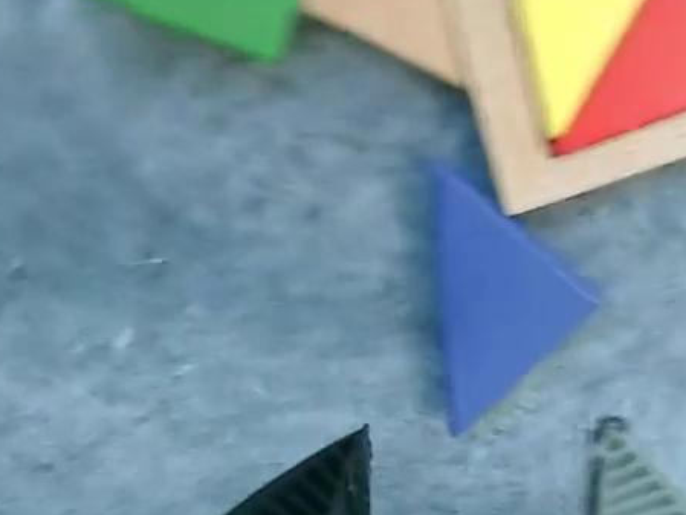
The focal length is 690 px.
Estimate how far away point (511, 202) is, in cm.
13.5
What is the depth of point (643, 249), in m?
0.149
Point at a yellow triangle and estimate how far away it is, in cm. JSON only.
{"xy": [575, 22], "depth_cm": 11.7}
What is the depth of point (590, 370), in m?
0.165
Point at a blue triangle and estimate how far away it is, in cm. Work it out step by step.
Position in the image: (514, 300)
Opposite edges: (438, 300), (598, 291)
Apparent size = sqrt((598 - 438)^2 + (300 - 291)^2) = 160 px
Real size: about 3.4 cm
Distance = focal length * real size / apparent size = 690 * 3.4 / 160 = 14.7 cm
